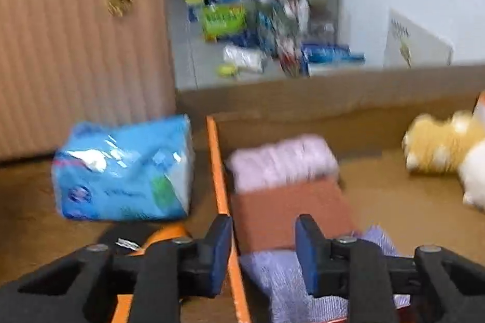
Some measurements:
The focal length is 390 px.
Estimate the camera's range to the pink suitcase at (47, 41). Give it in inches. ~13.4 inches
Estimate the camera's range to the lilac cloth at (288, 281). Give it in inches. ~9.3 inches
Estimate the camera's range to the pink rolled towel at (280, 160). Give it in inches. ~14.2 inches
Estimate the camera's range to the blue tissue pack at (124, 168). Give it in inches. ~12.9 inches
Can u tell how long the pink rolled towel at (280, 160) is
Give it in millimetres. ~96 millimetres
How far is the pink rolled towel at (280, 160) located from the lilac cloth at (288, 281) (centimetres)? ~14.2 centimetres
